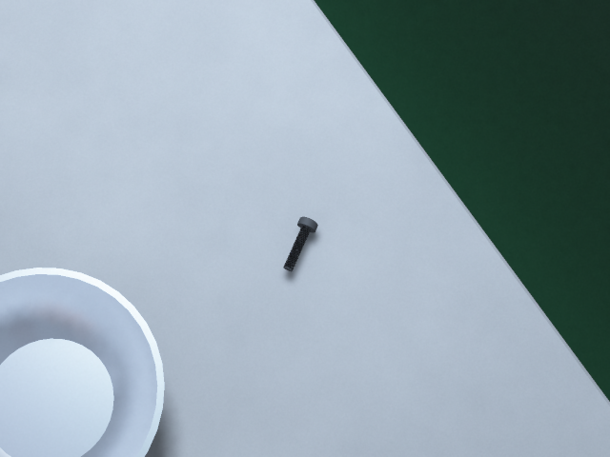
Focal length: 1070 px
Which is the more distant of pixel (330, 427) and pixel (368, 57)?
pixel (368, 57)

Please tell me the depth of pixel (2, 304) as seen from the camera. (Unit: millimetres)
483 millimeters

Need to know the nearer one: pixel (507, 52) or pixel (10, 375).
pixel (10, 375)

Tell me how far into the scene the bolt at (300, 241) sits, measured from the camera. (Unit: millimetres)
506 millimeters

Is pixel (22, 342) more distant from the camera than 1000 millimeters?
no

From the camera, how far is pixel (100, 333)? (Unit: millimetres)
489 millimeters

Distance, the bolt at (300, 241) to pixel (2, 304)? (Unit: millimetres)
140 millimeters

